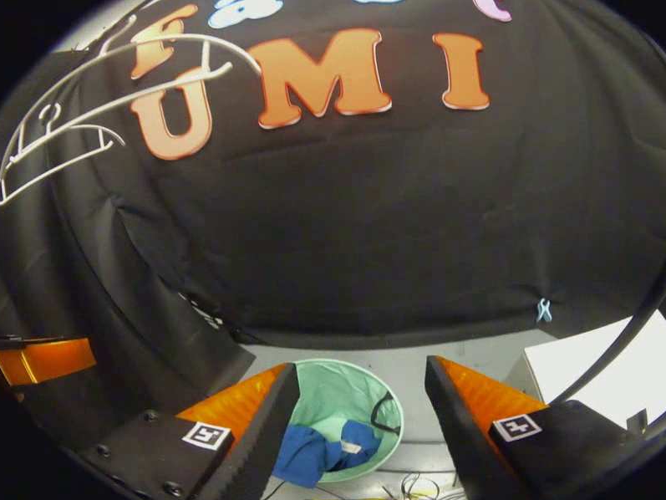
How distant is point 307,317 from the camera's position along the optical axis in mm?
1132

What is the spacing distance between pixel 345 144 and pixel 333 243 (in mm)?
372

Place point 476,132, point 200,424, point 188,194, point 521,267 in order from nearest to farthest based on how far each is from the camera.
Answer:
point 200,424, point 476,132, point 188,194, point 521,267

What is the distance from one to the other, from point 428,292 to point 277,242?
0.630 m

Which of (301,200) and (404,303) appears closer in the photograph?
(301,200)

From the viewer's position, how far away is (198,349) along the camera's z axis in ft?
3.600

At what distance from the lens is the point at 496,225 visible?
819 mm

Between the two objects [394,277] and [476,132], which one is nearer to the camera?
[476,132]

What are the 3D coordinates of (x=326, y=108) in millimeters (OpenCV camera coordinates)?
(-25, -430, 629)

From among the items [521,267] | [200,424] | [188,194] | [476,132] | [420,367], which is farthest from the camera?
[420,367]

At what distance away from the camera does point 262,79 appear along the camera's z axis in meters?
0.571

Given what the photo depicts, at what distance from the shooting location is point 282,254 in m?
0.929

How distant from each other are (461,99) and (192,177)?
2.797 ft

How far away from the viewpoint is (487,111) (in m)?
0.588

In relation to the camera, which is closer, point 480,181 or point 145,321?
point 480,181

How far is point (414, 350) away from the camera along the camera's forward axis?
3.972 feet

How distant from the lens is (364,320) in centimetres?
115.6

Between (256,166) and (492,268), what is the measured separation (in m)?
0.959

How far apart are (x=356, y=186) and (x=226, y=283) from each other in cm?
67.0

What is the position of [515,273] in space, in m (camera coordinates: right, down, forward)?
(0.773, 0.114, 0.951)

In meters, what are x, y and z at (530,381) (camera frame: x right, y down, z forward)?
(0.393, 0.305, 0.370)

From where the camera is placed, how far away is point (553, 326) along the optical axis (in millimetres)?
1011

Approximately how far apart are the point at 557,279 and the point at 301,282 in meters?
1.207
